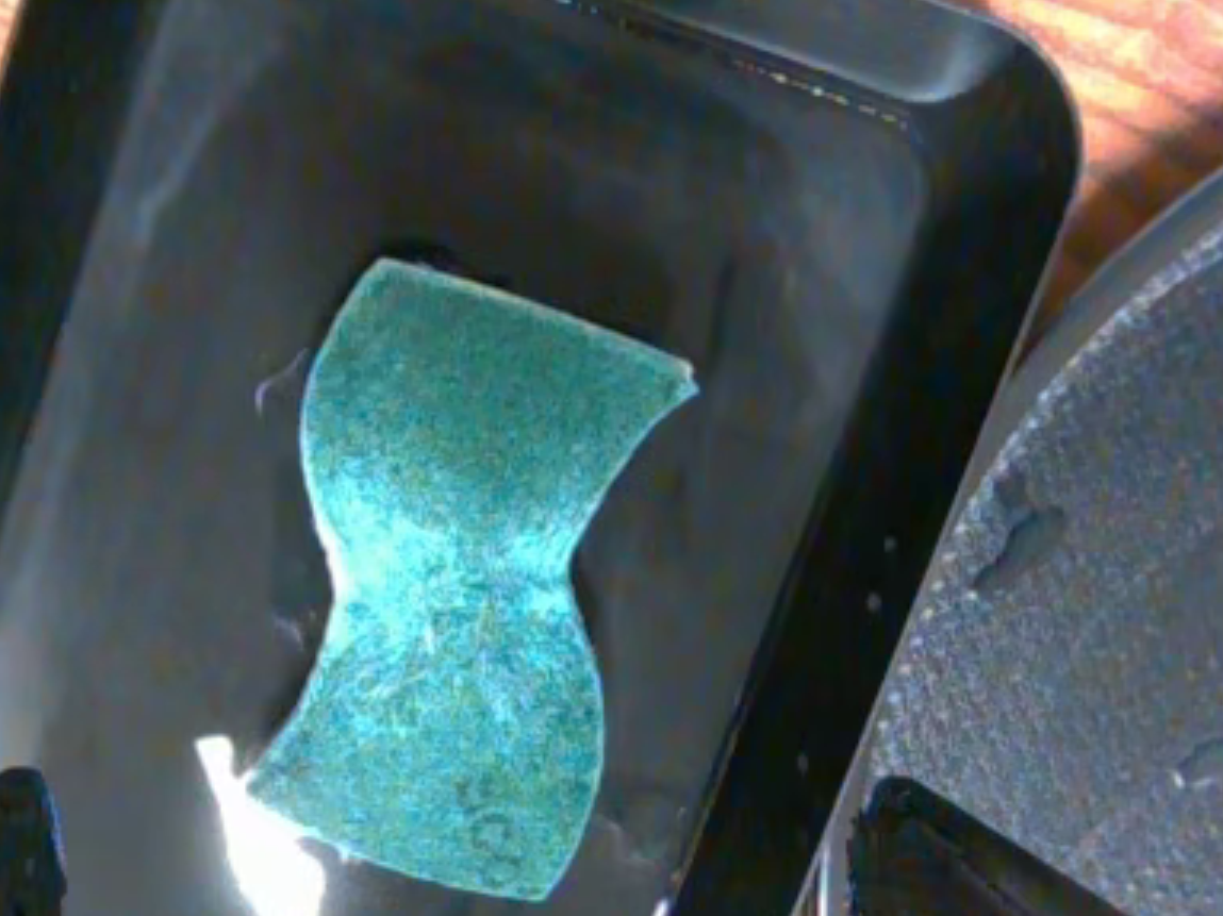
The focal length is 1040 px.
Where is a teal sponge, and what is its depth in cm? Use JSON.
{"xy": [458, 617], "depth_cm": 20.5}
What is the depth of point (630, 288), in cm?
22.7
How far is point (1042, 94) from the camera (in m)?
0.188
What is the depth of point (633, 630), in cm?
23.4
